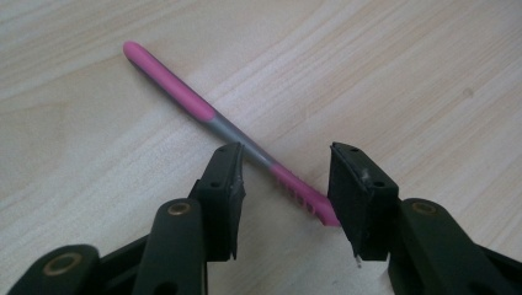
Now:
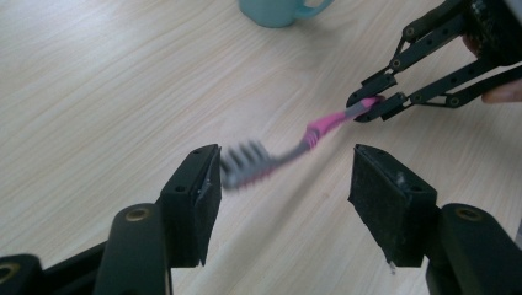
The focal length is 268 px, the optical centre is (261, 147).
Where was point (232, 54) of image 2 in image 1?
out of view
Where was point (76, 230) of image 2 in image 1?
[101, 34]
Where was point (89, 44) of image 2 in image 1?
out of view
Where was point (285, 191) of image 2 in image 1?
[411, 69]
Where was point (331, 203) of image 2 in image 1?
[472, 106]
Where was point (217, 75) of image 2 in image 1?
out of view
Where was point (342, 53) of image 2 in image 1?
out of view
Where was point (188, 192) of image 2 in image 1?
on the gripper
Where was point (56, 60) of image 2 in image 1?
out of view
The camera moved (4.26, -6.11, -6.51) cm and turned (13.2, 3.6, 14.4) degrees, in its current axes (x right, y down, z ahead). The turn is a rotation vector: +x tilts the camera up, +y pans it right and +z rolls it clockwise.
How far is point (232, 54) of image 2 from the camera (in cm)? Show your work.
In image 1: out of view, so can't triangulate
Depth by eye ≈ 26.9 cm
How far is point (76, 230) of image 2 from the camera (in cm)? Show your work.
In image 1: (101, 34)
Lens distortion: small
Without the rotation = (101, 34) rotated by (-13.2, -3.6, -14.4) degrees = (71, 141)
Shift in y = 141 − 230 = -89 px
Pixels from centre = 141 − 147 = -6 px
Depth = (focal length × move down − pixels from centre × move ahead) / shift = (268 × (-6.11) − (-6) × (-6.51)) / (-89) = (-1637.48 − 39.06) / (-89) = -1676.54 / (-89) = 18.8 cm
